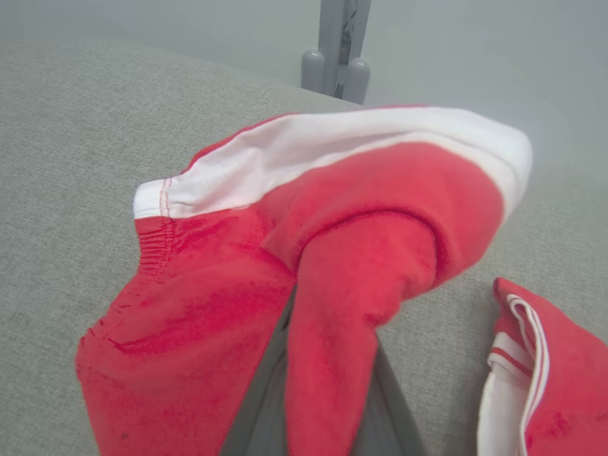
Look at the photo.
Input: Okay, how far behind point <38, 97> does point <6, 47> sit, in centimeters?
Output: 5.8 centimetres.
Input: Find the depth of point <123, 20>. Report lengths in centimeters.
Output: 57.8 centimetres.
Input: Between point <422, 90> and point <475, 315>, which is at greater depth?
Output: Point <422, 90>.
